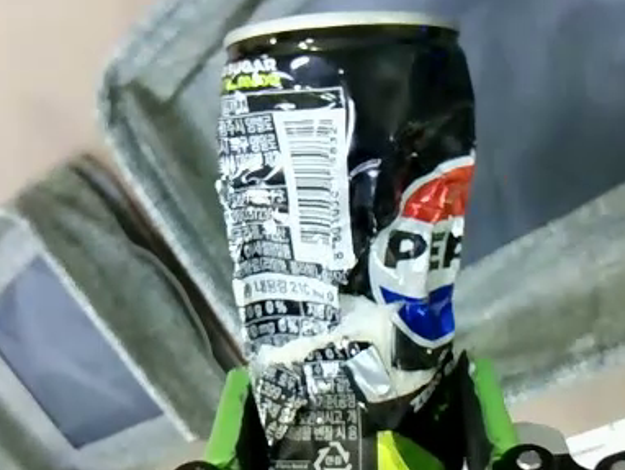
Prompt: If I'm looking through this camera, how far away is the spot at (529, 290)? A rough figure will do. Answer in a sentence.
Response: The spot at (529, 290) lies at roughly 29 centimeters from the camera.

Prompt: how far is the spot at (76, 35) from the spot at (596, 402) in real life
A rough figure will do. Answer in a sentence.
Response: The actual distance between the spot at (596, 402) and the spot at (76, 35) is close to 39 centimeters.

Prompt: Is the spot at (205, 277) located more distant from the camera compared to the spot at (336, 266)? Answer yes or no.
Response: yes

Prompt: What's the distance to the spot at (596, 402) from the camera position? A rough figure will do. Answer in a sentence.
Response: Along the camera's viewing axis, the spot at (596, 402) is 32 centimeters out.

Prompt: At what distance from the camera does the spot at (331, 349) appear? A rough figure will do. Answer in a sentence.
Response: The z-distance from the camera to the spot at (331, 349) is 12 centimeters.

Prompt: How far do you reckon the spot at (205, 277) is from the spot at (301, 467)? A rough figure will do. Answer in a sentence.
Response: Measured in 3D, the distance from the spot at (205, 277) to the spot at (301, 467) is 17 centimeters.

